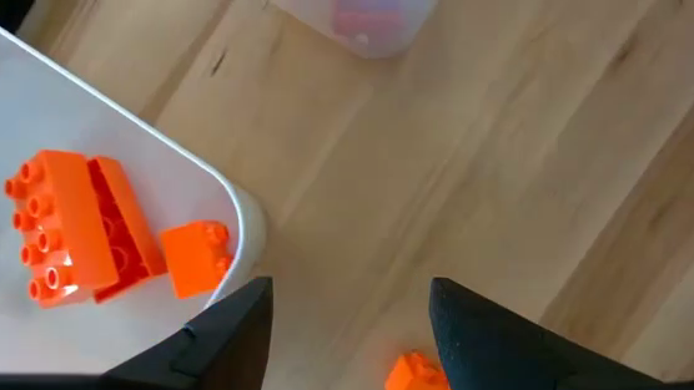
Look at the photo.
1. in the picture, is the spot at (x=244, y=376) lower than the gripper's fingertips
yes
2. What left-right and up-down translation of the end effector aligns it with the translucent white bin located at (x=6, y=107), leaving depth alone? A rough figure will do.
left 18 cm, then up 4 cm
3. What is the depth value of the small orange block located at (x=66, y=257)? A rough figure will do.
approx. 16 cm
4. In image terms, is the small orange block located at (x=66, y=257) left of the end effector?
yes
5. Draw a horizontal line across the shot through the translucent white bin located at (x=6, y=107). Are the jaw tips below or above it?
below
